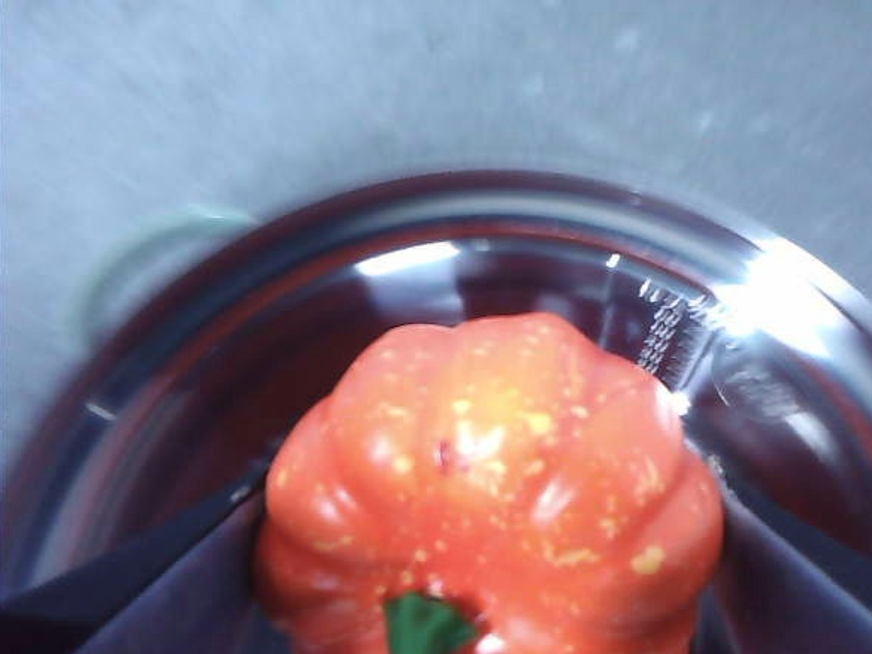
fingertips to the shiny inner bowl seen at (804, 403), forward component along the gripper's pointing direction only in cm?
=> Roughly 5.4 centimetres.
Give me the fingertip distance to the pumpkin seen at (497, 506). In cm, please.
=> Roughly 4.1 centimetres.
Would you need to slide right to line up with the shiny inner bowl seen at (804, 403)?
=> Yes.
